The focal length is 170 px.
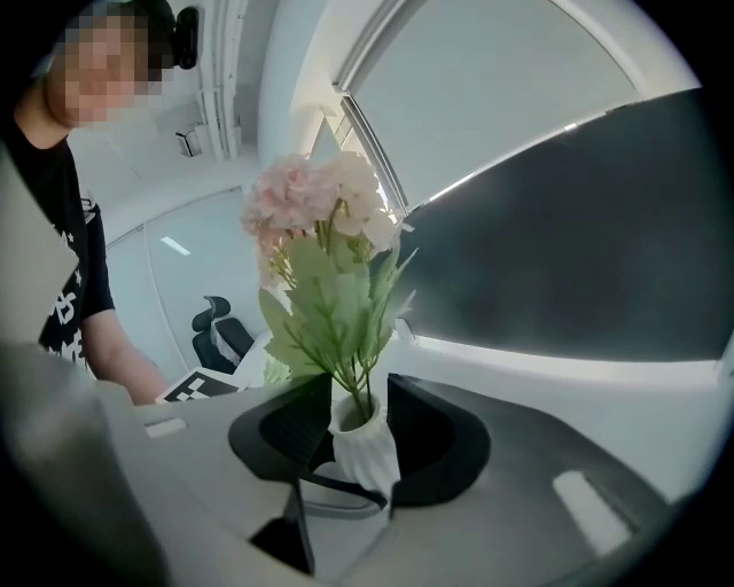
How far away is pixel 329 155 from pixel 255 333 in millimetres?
1631

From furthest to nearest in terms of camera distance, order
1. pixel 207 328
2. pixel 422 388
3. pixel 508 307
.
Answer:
pixel 207 328, pixel 508 307, pixel 422 388

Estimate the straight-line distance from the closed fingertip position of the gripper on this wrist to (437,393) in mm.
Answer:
54

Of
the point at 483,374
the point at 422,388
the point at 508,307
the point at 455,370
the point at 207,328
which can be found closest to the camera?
the point at 422,388

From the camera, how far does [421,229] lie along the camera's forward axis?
24.5 cm

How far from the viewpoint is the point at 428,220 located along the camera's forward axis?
22.7 centimetres

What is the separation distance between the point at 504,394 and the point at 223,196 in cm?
238.0

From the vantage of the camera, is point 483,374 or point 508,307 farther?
point 483,374

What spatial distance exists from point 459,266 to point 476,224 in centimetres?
6.2

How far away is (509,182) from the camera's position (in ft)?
0.408

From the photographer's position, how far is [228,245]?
1.455 metres

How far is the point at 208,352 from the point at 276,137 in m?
1.480

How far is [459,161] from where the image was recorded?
350 mm

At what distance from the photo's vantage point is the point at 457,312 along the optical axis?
0.251 metres

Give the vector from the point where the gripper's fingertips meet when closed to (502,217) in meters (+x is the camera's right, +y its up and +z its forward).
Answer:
(0.151, 0.129, 0.039)

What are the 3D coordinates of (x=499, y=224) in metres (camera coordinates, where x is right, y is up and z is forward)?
(0.144, 0.070, 0.152)

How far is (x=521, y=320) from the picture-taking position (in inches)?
6.61

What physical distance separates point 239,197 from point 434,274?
2125 mm

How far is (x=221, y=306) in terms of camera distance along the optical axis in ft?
3.598

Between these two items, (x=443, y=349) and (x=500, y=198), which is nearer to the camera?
(x=500, y=198)

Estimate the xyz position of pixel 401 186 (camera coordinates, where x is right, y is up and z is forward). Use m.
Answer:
(0.125, 0.349, 0.529)

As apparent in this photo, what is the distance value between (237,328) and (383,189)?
1.398m

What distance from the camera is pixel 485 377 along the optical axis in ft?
0.657

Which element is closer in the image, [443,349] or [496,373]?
[496,373]

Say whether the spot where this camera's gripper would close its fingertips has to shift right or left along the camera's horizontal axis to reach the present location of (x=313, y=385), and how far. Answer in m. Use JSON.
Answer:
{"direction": "left", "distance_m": 0.021}

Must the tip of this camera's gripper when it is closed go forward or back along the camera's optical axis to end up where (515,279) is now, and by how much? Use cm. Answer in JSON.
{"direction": "forward", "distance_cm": 5.2}

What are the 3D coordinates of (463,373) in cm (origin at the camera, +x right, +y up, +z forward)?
(15.2, -12.9, 23.0)
